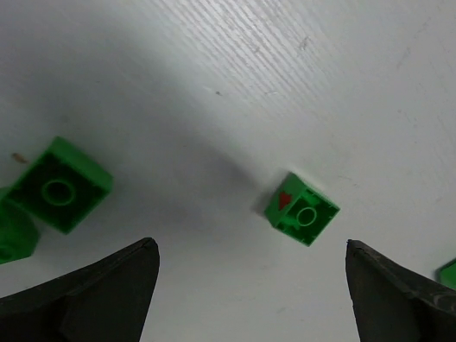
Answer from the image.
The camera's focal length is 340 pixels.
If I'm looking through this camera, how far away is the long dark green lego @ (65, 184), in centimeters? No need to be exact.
15 centimeters

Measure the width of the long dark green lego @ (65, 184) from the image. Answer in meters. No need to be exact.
0.03 meters

